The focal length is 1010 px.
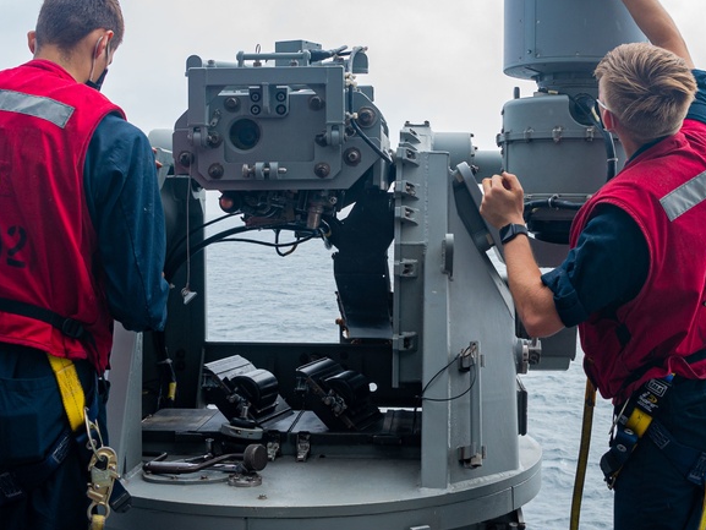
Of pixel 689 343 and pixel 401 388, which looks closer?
pixel 689 343

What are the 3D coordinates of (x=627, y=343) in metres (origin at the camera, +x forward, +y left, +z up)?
(3.07, -0.83, -0.24)

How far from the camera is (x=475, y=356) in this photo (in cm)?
362

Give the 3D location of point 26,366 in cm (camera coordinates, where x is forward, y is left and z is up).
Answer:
(268, 86, -27)

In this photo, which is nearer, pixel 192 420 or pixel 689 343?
pixel 689 343

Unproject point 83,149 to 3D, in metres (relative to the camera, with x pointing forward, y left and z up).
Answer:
(2.70, 0.72, 0.31)

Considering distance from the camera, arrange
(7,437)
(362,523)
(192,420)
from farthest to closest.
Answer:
(192,420) → (362,523) → (7,437)

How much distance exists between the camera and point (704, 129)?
320 centimetres

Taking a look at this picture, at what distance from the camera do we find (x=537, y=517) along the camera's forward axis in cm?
1308

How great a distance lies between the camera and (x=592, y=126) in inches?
185

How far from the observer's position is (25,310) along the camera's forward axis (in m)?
2.65

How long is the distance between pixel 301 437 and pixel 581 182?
1877mm

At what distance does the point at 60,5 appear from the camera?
2897mm

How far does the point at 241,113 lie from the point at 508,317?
126 cm

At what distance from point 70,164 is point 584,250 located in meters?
1.45

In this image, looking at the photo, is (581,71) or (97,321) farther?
(581,71)

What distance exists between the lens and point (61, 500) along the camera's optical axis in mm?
2736

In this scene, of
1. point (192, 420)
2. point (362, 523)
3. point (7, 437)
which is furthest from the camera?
point (192, 420)

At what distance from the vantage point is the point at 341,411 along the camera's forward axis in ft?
13.1

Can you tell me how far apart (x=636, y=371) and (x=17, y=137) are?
1.89m

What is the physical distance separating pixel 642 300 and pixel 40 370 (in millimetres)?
1714

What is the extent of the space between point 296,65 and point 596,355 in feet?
5.07

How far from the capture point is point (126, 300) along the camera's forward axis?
2.78 m
